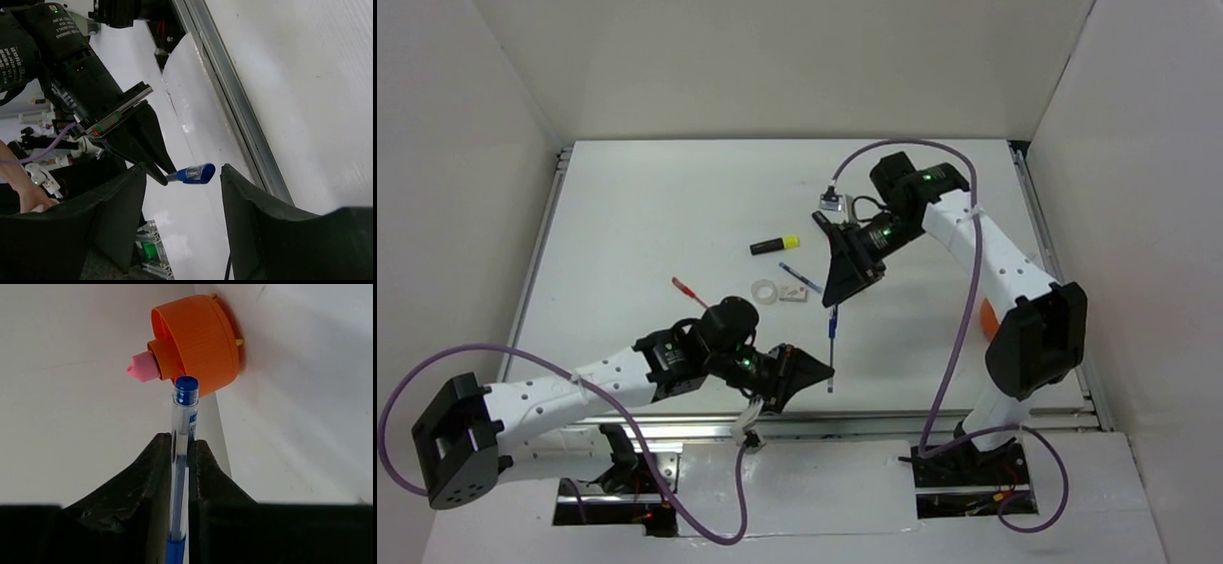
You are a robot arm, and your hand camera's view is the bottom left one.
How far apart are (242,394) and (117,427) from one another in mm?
310

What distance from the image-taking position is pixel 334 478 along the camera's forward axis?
1.378 feet

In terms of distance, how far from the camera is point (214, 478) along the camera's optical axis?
0.10m

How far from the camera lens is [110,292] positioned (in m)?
0.64

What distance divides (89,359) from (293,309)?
0.43 m

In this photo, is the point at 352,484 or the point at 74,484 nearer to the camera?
the point at 352,484

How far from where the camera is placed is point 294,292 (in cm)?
35.5

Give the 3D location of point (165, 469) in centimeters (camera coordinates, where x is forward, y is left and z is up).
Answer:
(13.1, 0.7, -1.5)

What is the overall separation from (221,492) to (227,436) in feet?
2.23

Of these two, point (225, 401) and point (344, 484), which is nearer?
point (344, 484)

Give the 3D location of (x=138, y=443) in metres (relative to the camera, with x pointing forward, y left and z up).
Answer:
(0.836, 0.105, -0.042)

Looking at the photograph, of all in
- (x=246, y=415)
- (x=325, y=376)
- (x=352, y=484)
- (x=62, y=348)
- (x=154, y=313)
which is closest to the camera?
(x=325, y=376)

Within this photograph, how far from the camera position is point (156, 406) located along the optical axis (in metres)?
0.80

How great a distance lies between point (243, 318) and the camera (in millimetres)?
485

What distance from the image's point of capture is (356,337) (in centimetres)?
30.1

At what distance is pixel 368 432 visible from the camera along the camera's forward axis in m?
0.33

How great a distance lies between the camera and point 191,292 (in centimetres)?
69.6

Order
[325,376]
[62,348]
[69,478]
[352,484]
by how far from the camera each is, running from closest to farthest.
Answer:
[325,376], [352,484], [62,348], [69,478]

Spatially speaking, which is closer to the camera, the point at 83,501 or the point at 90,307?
the point at 83,501

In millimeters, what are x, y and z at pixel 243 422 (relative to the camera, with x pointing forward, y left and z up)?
(643, -97, 4)

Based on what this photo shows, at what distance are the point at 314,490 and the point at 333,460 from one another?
0.09 m

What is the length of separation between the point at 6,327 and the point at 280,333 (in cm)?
44.3

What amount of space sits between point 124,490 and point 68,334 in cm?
61.5
